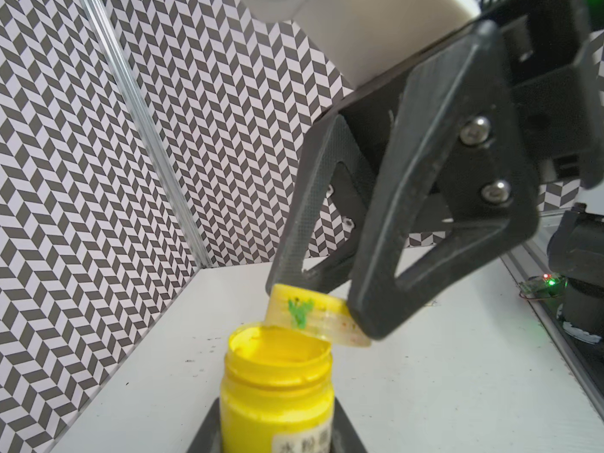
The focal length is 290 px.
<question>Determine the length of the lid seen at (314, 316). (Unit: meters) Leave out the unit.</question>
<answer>0.026</answer>
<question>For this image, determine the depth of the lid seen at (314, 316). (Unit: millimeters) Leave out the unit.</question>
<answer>79</answer>
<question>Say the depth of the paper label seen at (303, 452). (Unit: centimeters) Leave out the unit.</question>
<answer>6.7</answer>
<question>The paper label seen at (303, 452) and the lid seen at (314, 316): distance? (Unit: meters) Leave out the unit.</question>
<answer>0.030</answer>
